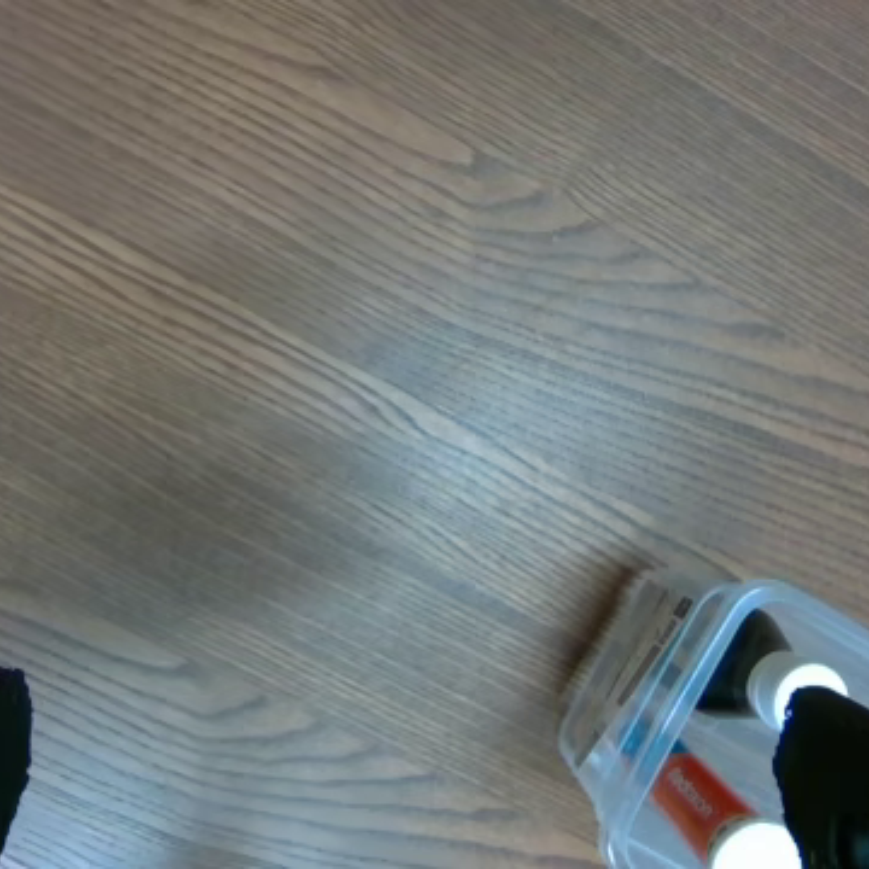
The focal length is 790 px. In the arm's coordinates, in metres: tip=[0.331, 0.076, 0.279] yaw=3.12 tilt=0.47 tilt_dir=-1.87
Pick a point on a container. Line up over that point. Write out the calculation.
Container: pixel (631, 715)
Where the gripper would land: (314, 503)
Offset right in the picture ~ 0.133 m
Offset up in the picture ~ -0.084 m
Picture right, in the arm's axes = (cos(yaw), sin(yaw)) = (cos(3.12), sin(3.12)) = (-1.000, 0.022)
Picture up, in the arm's axes = (-sin(yaw), cos(yaw)) = (-0.022, -1.000)
Move = offset right * picture right + offset up * picture up = 0.133 * (-1.000, 0.022) + (-0.084) * (-0.022, -1.000) = (-0.131, 0.087) m
New position = tip + move = (0.331, 0.076) + (-0.131, 0.087) = (0.200, 0.163) m
Distance to move = sqrt((-0.131)**2 + 0.087**2) = 0.157 m
Lined up to begin with (within 0.02 m)? 0.157 >= 0.02, so no
